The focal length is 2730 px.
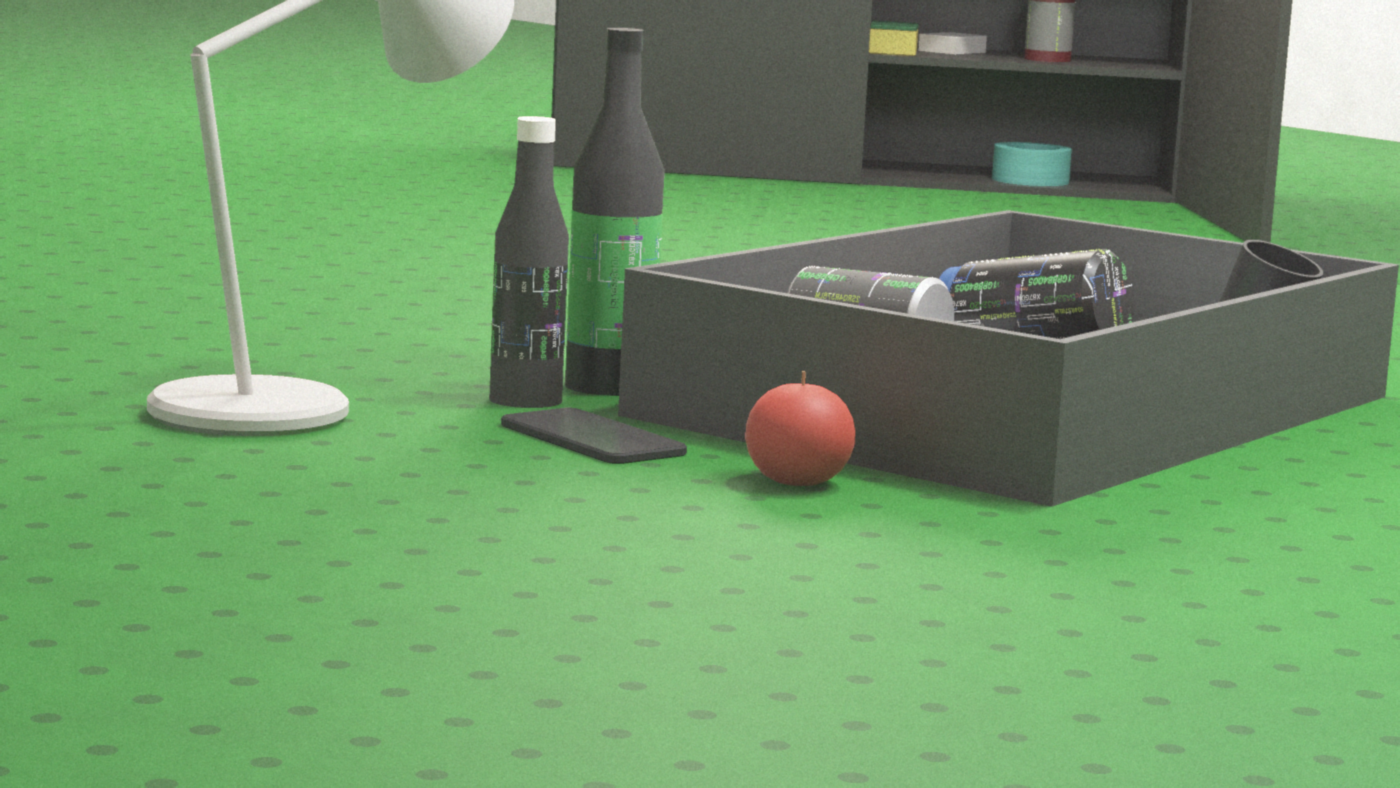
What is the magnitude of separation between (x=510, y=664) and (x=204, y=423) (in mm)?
602

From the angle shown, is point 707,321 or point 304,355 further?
point 304,355

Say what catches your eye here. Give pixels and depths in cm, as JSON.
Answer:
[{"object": "bottle", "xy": [611, 219], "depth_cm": 224.6}, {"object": "phone", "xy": [594, 435], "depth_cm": 208.5}]

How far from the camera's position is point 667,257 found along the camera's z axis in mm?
3038

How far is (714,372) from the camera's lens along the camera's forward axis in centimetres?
213.5

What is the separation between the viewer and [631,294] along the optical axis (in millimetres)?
2174

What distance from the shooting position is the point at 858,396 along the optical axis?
2.06 m

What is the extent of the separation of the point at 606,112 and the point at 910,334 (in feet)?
1.24

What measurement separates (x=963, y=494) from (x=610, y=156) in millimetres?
453

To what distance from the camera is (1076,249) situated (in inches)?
102.31

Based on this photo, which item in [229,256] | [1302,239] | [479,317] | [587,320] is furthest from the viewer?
[1302,239]

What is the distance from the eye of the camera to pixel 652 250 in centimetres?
226.8

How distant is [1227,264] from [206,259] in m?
1.06

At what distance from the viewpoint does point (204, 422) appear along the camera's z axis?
2.06m

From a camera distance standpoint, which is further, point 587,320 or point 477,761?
point 587,320

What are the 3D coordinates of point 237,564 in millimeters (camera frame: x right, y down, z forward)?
(-289, 107, 1707)

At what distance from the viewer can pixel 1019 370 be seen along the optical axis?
1969mm

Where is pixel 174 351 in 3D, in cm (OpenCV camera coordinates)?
(-45.6, -3.7, 236.8)
